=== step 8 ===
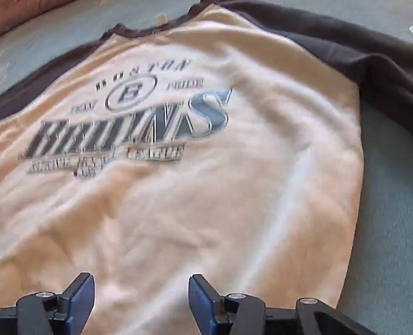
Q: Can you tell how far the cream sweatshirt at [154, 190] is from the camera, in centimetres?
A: 22.7 centimetres.
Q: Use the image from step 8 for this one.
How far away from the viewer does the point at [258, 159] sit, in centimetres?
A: 21.6 centimetres.
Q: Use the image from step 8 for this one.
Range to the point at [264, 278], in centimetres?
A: 15.7 centimetres.
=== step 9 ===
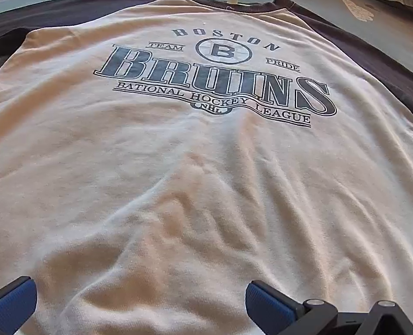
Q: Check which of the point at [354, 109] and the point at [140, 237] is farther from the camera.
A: The point at [354, 109].
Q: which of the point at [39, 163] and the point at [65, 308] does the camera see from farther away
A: The point at [39, 163].
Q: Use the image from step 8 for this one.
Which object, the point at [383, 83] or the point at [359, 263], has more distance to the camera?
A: The point at [383, 83].
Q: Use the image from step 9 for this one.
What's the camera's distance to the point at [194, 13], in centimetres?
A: 41.4 centimetres.
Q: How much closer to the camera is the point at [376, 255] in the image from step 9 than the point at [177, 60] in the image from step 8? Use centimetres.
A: 15.8 centimetres.
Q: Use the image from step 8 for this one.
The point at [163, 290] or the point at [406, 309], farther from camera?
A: The point at [163, 290].
